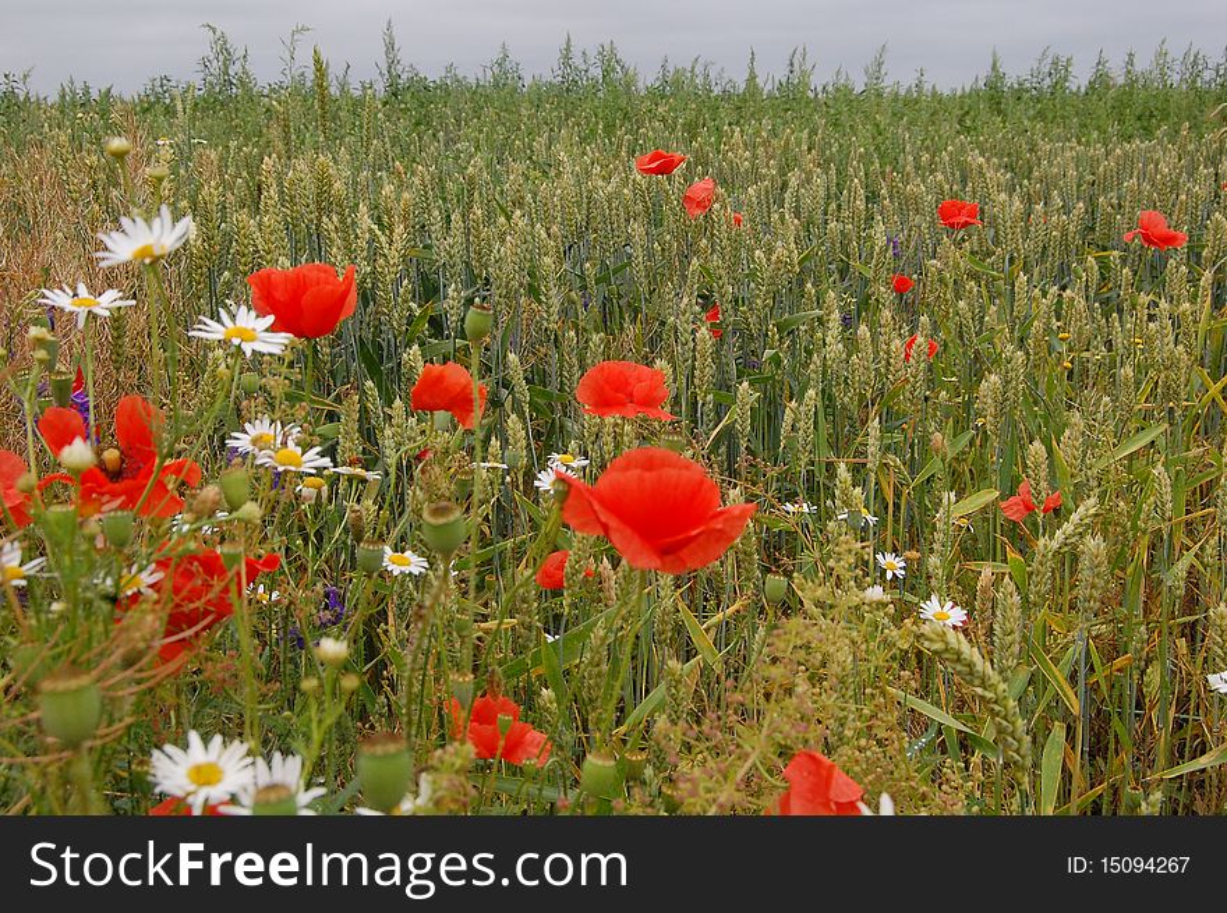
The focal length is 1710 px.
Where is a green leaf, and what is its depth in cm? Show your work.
Position in the image: (1052, 768)
Edges: (1045, 814), (1058, 724)
Span in pixels = √((1058 − 1045)² + (814 − 724)²) = 91 px
Real span ≈ 5.1 cm
Distance = focal length × real span / span in pixels = 1710 × 5.1 / 91 = 95.8 cm
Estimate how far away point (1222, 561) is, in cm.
118.0
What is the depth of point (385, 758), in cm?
59.1
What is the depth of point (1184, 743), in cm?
123.0
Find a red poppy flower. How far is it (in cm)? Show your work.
Position in the image: (656, 512)
Edges: (568, 492), (743, 528)
Span in pixels = √((743 − 568)² + (528 − 492)²) = 179 px
Real span ≈ 7.5 cm
Distance = focal length × real span / span in pixels = 1710 × 7.5 / 179 = 71.6 cm
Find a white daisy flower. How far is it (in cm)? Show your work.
Position in the image: (276, 778)
Edges: (219, 809), (321, 786)
Span in pixels = √((321 − 219)² + (809 − 786)²) = 105 px
Real span ≈ 3.8 cm
Distance = focal length × real span / span in pixels = 1710 × 3.8 / 105 = 61.9 cm
